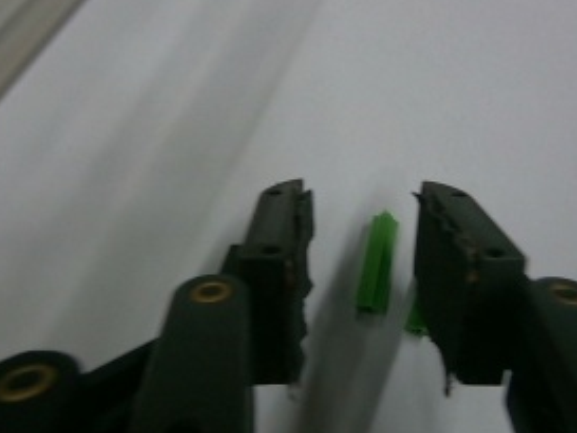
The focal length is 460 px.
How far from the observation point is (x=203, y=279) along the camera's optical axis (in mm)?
73

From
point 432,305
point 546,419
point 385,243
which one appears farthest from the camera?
point 385,243

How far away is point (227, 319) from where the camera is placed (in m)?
0.064

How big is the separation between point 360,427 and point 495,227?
0.178 feet

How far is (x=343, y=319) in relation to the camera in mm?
110

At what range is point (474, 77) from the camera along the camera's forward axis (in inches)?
5.60

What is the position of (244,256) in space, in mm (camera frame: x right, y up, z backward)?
(-7, -6, -74)

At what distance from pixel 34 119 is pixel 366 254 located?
94 mm

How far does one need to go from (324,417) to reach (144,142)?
0.082 m

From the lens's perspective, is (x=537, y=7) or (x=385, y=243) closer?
(x=385, y=243)

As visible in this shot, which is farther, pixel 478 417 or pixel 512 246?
pixel 478 417

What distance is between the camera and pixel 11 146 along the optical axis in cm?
12.2

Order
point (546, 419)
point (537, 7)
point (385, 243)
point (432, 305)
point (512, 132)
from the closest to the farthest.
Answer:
1. point (546, 419)
2. point (432, 305)
3. point (385, 243)
4. point (512, 132)
5. point (537, 7)

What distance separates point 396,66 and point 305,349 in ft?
0.297

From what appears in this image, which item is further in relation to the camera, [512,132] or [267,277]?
[512,132]

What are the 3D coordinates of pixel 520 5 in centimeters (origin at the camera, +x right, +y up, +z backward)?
(8.3, 7.6, -15.7)

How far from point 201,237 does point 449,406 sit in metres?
0.071

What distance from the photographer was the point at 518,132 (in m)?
0.135

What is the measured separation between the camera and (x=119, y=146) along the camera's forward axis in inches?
4.87

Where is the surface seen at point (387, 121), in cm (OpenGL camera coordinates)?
(2.9, 2.8, -13.3)

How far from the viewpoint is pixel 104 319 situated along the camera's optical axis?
0.350ft

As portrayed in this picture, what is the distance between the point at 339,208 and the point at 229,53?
0.193 ft

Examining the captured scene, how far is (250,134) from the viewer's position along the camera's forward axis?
0.421ft
